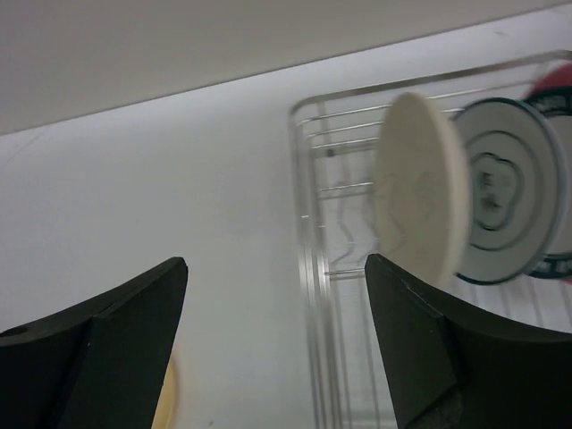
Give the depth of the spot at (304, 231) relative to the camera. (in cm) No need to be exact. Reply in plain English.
Its depth is about 47 cm.

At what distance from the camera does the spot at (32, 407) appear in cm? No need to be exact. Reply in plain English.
I'd say 6 cm.

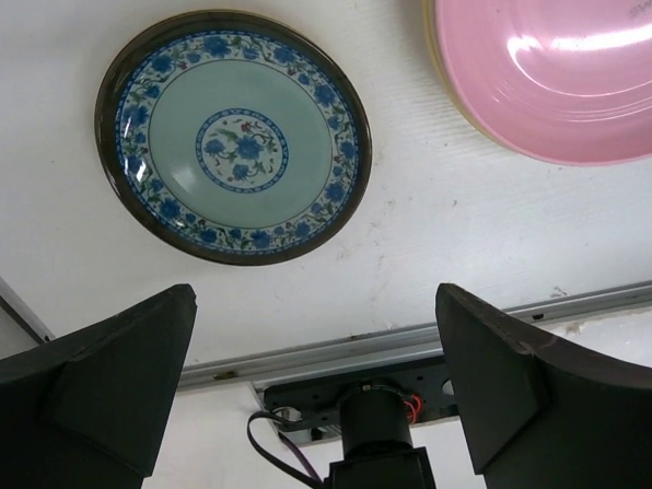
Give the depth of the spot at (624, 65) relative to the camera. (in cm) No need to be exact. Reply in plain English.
Its depth is about 23 cm.

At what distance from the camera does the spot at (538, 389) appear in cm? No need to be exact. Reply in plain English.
I'd say 7 cm.

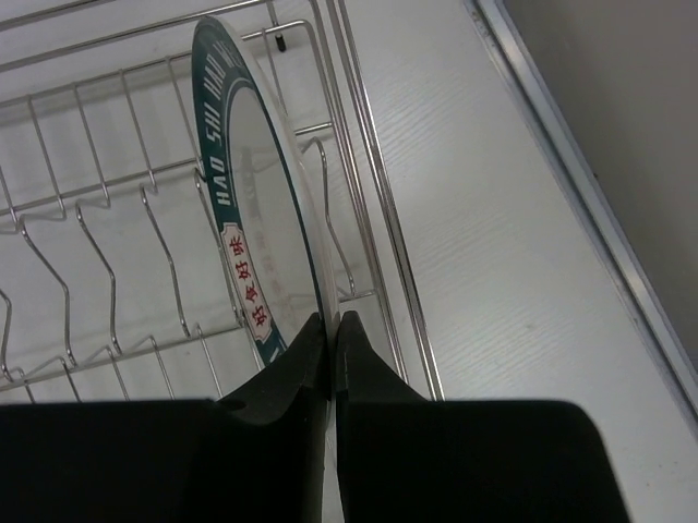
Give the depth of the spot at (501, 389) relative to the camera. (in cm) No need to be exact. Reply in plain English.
Its depth is about 31 cm.

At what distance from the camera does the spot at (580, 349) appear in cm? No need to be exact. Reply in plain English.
I'd say 31 cm.

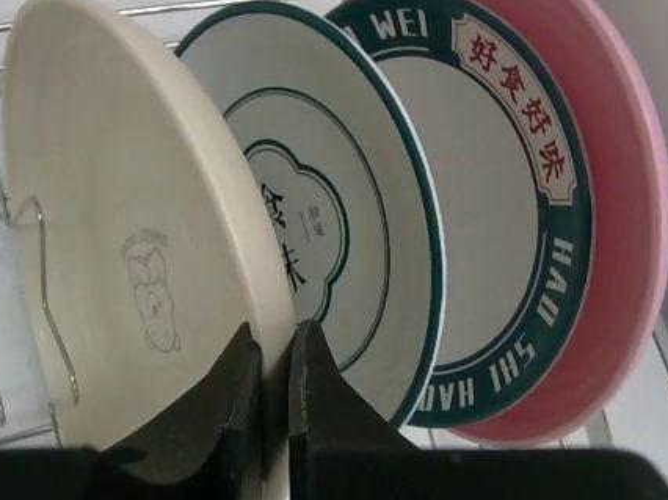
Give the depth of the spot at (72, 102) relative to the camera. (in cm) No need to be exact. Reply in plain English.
Its depth is about 18 cm.

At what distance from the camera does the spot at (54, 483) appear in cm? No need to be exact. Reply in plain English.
I'd say 3 cm.

